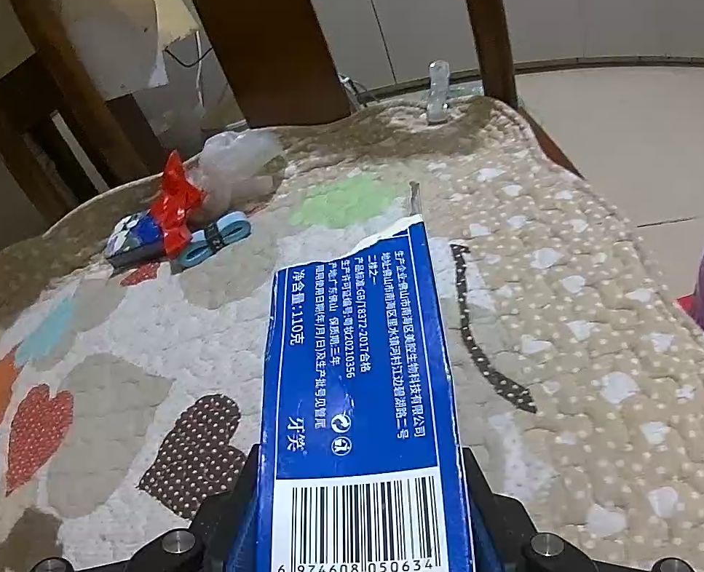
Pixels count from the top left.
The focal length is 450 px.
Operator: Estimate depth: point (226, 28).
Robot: 32.7 cm from the camera.
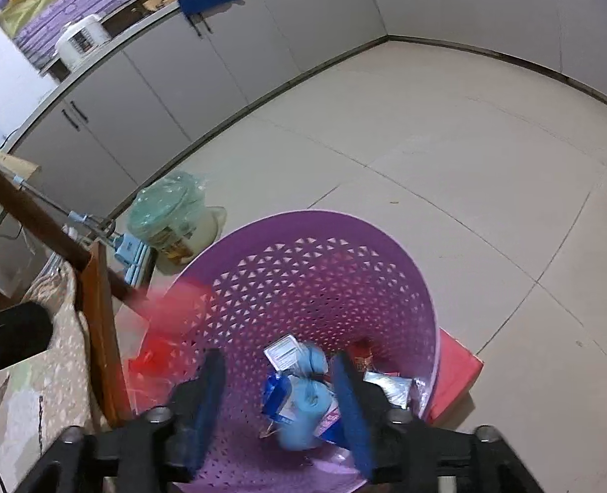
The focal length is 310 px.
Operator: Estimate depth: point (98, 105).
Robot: 108.7 cm from the camera.
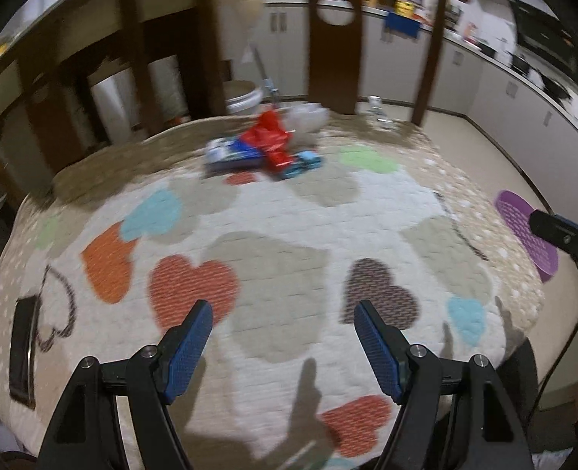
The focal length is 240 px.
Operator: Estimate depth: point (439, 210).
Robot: 26.3 cm from the camera.
